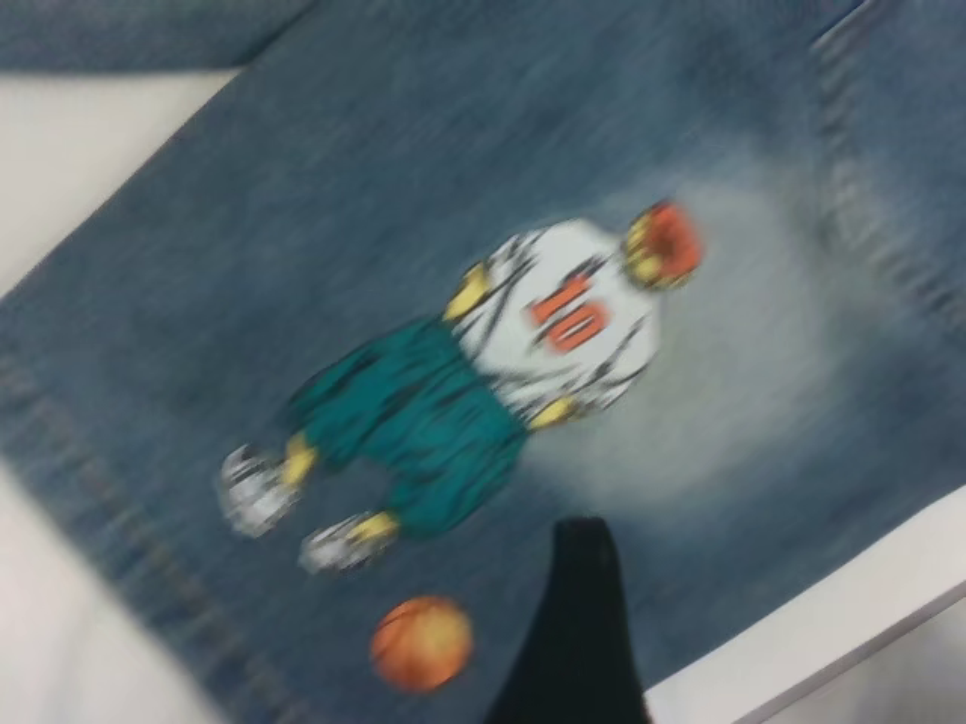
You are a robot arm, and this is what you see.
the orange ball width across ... 3.1cm
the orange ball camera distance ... 27.8cm
